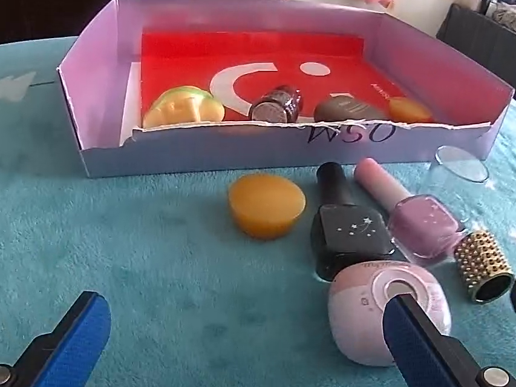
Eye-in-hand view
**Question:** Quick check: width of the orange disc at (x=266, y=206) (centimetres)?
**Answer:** Roughly 3.7 cm

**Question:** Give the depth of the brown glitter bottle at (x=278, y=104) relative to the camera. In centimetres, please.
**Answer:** Roughly 23.3 cm

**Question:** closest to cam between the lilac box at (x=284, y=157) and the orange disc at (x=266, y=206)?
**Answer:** The orange disc

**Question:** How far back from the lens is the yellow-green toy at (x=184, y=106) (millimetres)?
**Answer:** Roughly 201 mm

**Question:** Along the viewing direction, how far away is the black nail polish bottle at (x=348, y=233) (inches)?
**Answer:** Roughly 6.3 in

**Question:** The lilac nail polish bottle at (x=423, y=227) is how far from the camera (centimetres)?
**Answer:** Roughly 17.0 cm

